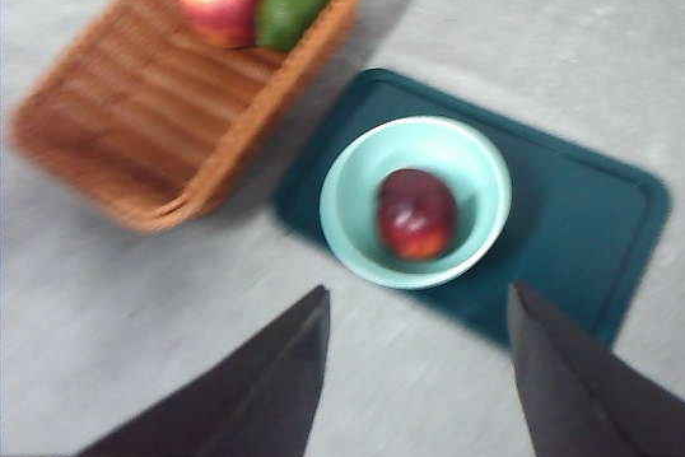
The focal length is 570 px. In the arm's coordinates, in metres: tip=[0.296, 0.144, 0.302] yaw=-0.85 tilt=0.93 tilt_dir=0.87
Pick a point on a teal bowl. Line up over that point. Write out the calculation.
Teal bowl: at (353, 195)
Where the gripper would land: (498, 441)
Offset right in the image ~ -0.089 m
Offset up in the image ~ 0.153 m
Image right, in the arm's axes = (cos(yaw), sin(yaw)) = (cos(-0.85), sin(-0.85)) = (0.660, -0.751)
Image up, in the arm's axes = (-sin(yaw), cos(yaw)) = (0.751, 0.660)
Move = offset right * image right + offset up * image up = -0.089 * (0.660, -0.751) + 0.153 * (0.751, 0.660) = (0.056, 0.168) m
New position = tip + move = (0.296, 0.144) + (0.056, 0.168) = (0.352, 0.312) m
Length of the move = sqrt(0.056**2 + 0.168**2) = 0.177 m
Lined up already (within 0.02 m)? 0.177 >= 0.02, so no
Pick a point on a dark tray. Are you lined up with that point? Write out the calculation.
Dark tray: at (579, 211)
Where the gripper would land: (498, 441)
Offset right in the image ~ 0.068 m
Offset up in the image ~ 0.146 m
Image right, in the arm's axes = (cos(yaw), sin(yaw)) = (cos(-0.85), sin(-0.85)) = (0.660, -0.751)
Image up, in the arm's axes = (-sin(yaw), cos(yaw)) = (0.751, 0.660)
Move = offset right * image right + offset up * image up = 0.068 * (0.660, -0.751) + 0.146 * (0.751, 0.660) = (0.155, 0.045) m
New position = tip + move = (0.296, 0.144) + (0.155, 0.045) = (0.451, 0.189) m
Length of the move = sqrt(0.155**2 + 0.045**2) = 0.161 m
Lined up (within 0.02 m)? 0.161 >= 0.02, so no
